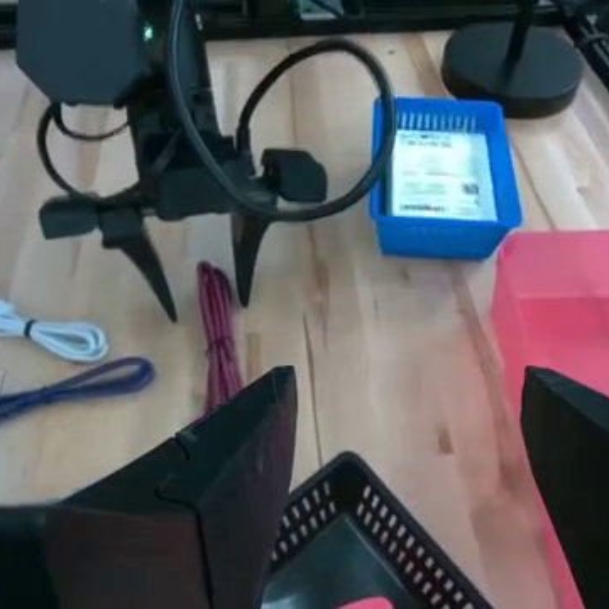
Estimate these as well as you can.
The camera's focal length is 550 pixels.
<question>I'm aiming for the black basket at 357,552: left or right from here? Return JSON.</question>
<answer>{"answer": "left"}</answer>
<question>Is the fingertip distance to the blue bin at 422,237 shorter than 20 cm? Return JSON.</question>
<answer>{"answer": false}</answer>
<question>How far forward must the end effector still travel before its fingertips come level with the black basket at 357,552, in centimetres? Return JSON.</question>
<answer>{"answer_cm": 15.1}</answer>
